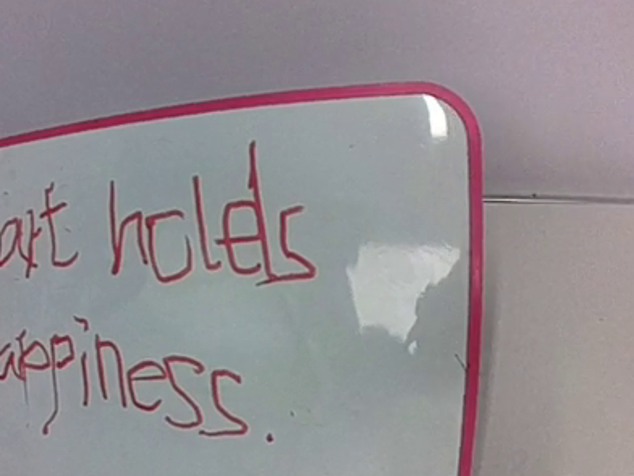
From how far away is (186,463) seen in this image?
0.886 feet

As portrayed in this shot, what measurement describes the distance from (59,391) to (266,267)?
15.3 centimetres

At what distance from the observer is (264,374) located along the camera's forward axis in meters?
0.26

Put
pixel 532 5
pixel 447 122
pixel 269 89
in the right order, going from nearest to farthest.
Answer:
1. pixel 447 122
2. pixel 532 5
3. pixel 269 89

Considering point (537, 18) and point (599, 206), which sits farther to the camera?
point (599, 206)

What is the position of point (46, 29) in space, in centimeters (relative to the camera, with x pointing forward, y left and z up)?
(63.1, 34.2, 27.8)

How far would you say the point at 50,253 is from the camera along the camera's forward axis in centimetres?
29.0

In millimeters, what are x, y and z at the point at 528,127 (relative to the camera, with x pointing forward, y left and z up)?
(548, -220, 117)

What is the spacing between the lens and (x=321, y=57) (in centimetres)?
57.1

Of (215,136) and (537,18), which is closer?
(215,136)

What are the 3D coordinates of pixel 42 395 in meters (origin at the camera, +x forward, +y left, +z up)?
(0.298, 0.165, -0.094)

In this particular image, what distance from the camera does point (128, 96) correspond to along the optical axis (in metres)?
0.67

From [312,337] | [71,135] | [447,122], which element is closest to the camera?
[447,122]

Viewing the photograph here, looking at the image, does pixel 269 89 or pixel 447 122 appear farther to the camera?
pixel 269 89

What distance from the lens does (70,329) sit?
0.29m

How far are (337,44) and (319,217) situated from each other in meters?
0.37

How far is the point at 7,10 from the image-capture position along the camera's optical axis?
62.4 centimetres

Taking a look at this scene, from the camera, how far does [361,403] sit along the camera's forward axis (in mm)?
242

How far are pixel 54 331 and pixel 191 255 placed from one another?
104 mm

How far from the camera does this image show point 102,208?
27.7 cm

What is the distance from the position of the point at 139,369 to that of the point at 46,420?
86 millimetres

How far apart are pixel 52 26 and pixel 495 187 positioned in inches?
22.61

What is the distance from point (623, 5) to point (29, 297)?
53.9 centimetres
